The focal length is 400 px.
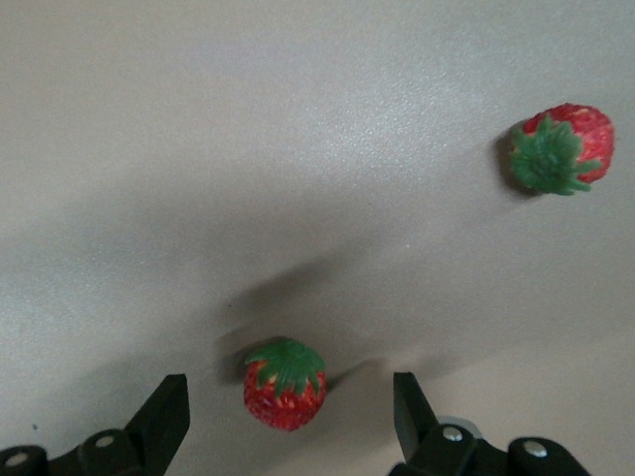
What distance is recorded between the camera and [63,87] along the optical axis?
0.148m

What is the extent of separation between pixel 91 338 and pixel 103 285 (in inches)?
0.90

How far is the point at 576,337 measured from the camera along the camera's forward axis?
0.544 ft

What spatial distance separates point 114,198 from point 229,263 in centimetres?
5.1

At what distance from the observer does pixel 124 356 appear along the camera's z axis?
0.530ft

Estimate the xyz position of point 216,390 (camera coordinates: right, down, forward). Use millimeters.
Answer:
(-42, 63, 165)

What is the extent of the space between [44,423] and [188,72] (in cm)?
15.4

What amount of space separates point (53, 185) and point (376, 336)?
0.140m

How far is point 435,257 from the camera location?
16.0 centimetres

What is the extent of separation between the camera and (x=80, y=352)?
0.161 m

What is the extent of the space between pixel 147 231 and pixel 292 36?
9.3 cm

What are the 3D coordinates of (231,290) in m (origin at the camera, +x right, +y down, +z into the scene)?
(-0.034, 0.021, 0.159)

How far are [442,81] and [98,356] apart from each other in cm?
17.5

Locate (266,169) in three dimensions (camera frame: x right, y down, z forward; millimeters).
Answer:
(-19, -26, 154)

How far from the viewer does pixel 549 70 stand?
6.00 inches

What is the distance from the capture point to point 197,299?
0.159m

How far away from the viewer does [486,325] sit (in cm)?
16.4

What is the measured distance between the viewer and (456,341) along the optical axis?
0.165 meters
